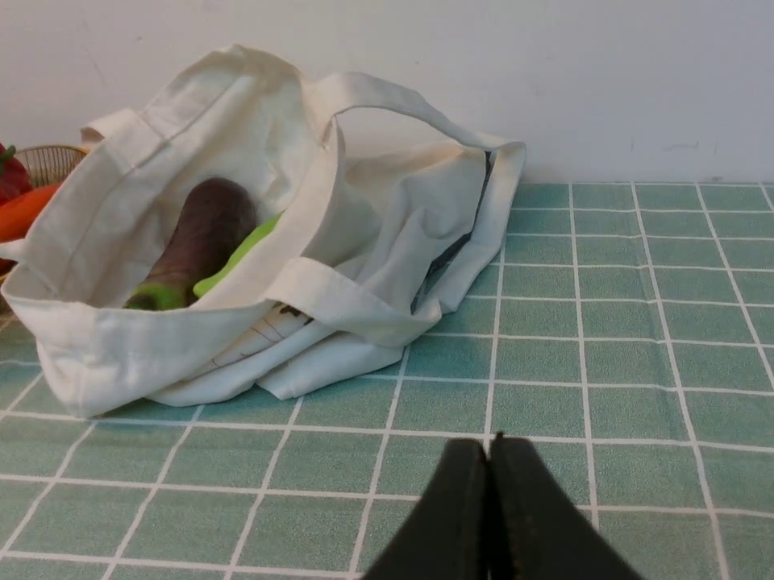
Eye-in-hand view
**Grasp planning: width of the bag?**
285 mm

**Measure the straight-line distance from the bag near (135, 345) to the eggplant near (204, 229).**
106 mm

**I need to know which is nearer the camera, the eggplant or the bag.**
the bag

